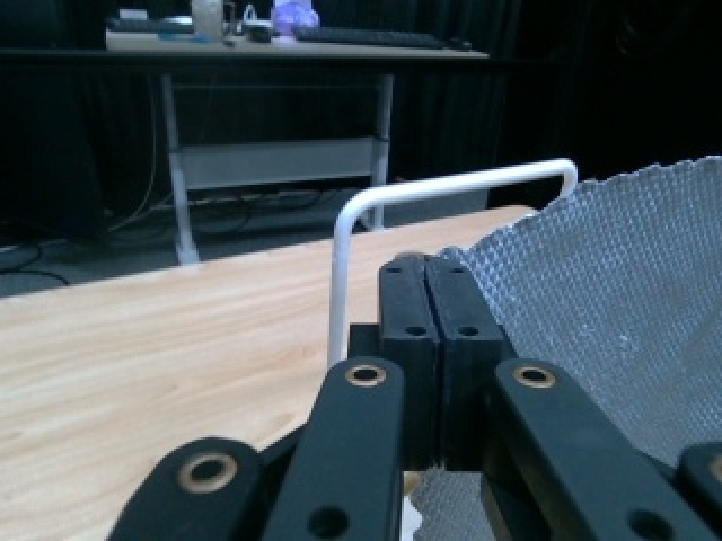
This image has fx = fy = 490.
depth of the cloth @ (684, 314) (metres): 0.16
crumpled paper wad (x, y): no crumpled paper wad visible
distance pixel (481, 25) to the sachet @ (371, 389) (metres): not in frame
